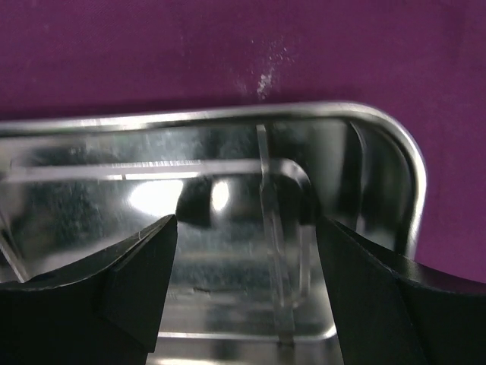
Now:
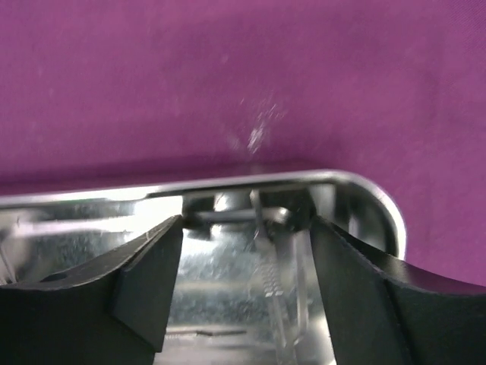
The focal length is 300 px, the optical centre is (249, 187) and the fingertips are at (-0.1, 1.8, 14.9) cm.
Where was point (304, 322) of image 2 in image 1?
[305, 283]
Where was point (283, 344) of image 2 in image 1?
[281, 304]
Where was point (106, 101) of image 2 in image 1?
[107, 36]
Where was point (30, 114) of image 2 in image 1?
[25, 49]
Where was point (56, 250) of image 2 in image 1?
[51, 198]
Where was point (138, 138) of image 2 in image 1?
[141, 78]
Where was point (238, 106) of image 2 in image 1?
[247, 48]
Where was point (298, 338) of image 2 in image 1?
[298, 301]
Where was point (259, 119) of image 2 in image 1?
[269, 63]
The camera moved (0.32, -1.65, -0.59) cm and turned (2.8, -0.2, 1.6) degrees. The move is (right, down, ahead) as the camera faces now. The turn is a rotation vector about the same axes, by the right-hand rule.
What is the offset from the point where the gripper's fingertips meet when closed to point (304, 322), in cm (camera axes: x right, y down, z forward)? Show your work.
In image 1: (305, 283)
Lens distortion: small
Without the rotation = (305, 283) rotated by (-2.8, 0.2, -1.6) degrees = (310, 298)
Disparity in y = 298 − 322 = -24 px
Pixels from centre = 298 − 187 = 111 px
Depth = (focal length × move down − pixels from centre × move ahead) ÷ disparity = (300 × (-1.65) − 111 × (-0.59)) ÷ (-24) = (-495 − (-65.49)) ÷ (-24) = -429.51 ÷ (-24) = 17.9 cm
Right of the camera = (x − centre x) × depth ÷ focal length = (304 − 249) × 17.9 ÷ 300 = 3.3 cm
Down from the camera = (y − centre y) × depth ÷ focal length = (322 − 187) × 17.9 ÷ 300 = 8.1 cm
From the fingertips = (right, down, depth) − fingertips = (3.3, 8.1, 17.9) − (-0.1, 1.8, 14.9) = (3.4, 6.3, 3.0) cm
Is that point where the fingertips would close? no
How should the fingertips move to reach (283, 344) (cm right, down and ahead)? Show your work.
In image 1: (281, 304)
Lens distortion: small
Without the rotation = (281, 304) rotated by (-2.8, 0.2, -1.6) degrees = (286, 320)
Disparity in y = 320 − 344 = -24 px
Pixels from centre = 320 − 187 = 133 px
Depth = (focal length × move down − pixels from centre × move ahead) ÷ disparity = (300 × (-1.65) − 133 × (-0.59)) ÷ (-24) = (-495 − (-78.47)) ÷ (-24) = -416.53 ÷ (-24) = 17.4 cm
Right of the camera ≈ 2.0 cm
Down from the camera ≈ 9.3 cm
From the fingertips = (right, down, depth) − fingertips = (2.0, 9.3, 17.4) − (-0.1, 1.8, 14.9) = (2.1, 7.5, 2.5) cm
Is that point where the fingertips would close? no
